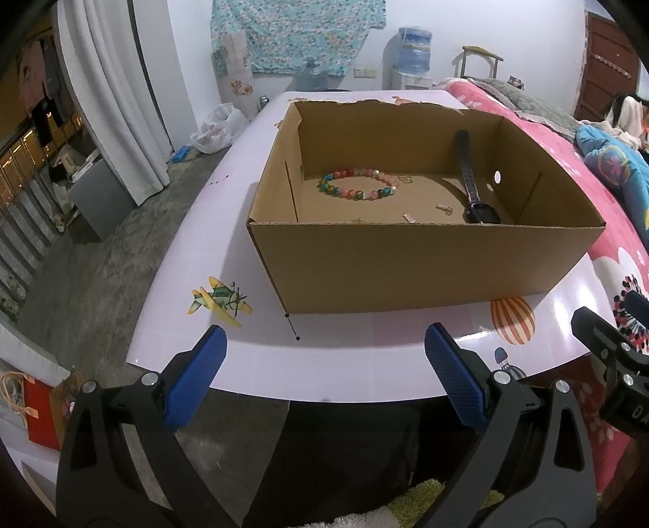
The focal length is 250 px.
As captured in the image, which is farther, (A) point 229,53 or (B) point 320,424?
(A) point 229,53

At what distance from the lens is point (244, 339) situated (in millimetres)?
201

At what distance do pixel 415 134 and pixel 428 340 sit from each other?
0.278 meters

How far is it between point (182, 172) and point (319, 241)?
61.27 inches

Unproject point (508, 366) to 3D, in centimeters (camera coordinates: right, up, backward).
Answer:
(16.5, -9.8, -16.4)

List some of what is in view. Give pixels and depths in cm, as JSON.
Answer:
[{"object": "pale pink glossy table", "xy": [344, 356], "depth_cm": 19.0}, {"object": "long perforated strap", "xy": [470, 182], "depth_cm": 28.1}, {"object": "open brown cardboard box", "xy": [422, 269], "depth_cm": 15.8}]

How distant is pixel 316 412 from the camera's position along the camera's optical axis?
16.7 centimetres

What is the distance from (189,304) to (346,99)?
0.628 meters

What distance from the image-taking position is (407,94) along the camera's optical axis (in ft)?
1.944

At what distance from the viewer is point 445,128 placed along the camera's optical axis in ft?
0.890

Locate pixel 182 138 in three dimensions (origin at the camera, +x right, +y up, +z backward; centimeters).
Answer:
(-103.3, 86.2, -142.9)

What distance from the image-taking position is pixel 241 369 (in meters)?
0.185

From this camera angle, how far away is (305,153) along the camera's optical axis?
0.309 metres

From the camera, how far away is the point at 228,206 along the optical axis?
12.23 inches

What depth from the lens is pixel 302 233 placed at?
0.434ft

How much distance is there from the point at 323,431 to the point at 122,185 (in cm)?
149.6

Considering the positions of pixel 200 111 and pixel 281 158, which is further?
pixel 200 111

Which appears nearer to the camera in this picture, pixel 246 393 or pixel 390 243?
pixel 390 243
